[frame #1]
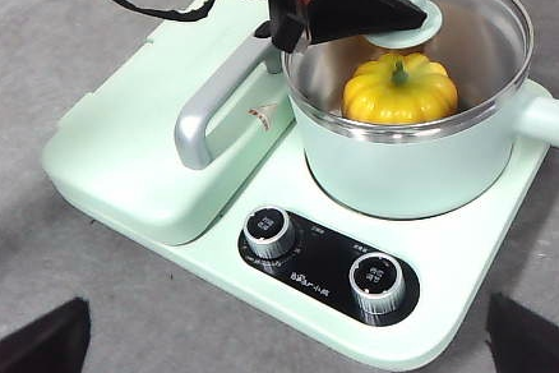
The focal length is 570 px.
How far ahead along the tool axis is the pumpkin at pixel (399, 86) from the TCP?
29.4 cm.

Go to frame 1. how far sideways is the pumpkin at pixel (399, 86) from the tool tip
Roughly 7.9 cm to the right for the pumpkin at pixel (399, 86).

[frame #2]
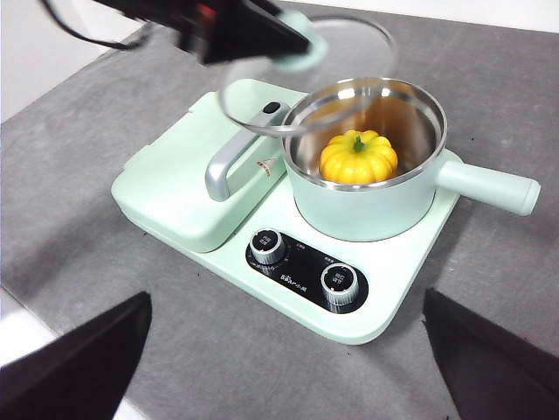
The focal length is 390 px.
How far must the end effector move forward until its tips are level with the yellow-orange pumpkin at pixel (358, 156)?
Around 28.9 cm forward.

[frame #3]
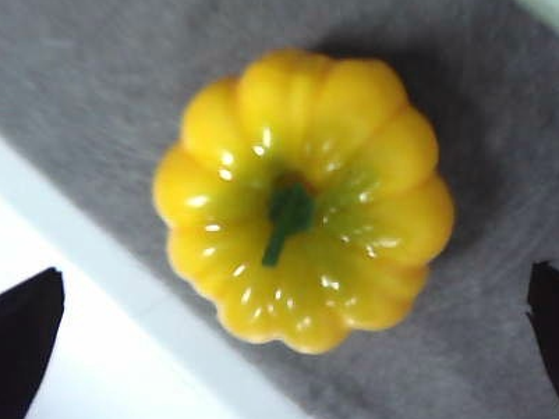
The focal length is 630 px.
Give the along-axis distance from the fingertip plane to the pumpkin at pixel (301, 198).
4.4 cm ahead.

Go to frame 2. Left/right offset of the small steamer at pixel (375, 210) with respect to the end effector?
My estimate is 8.0 cm to the right.

